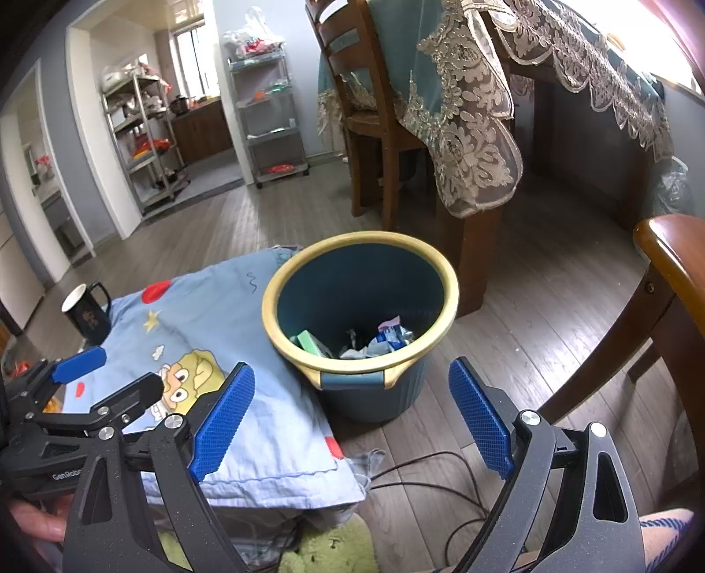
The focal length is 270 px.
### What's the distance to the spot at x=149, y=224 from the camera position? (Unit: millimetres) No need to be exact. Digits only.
1600

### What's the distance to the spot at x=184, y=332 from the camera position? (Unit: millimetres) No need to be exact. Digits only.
368

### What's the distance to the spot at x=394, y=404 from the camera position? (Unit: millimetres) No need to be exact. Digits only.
402

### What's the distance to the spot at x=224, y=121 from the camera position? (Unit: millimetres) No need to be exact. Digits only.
2633

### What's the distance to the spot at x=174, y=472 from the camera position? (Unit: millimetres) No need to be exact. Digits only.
49

